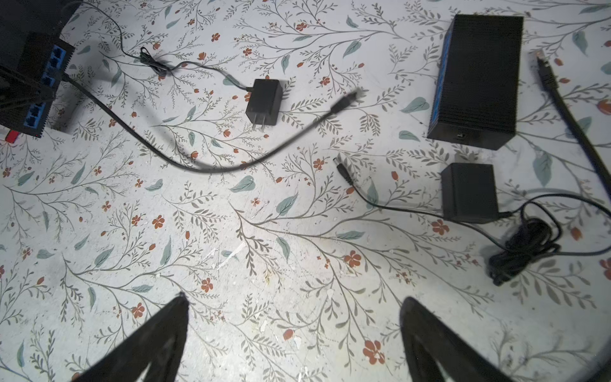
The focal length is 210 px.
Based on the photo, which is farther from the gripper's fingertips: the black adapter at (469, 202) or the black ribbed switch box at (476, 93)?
black ribbed switch box
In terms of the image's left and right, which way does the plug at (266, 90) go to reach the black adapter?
right
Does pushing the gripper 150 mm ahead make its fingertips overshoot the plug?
no
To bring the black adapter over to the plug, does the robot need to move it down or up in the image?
up
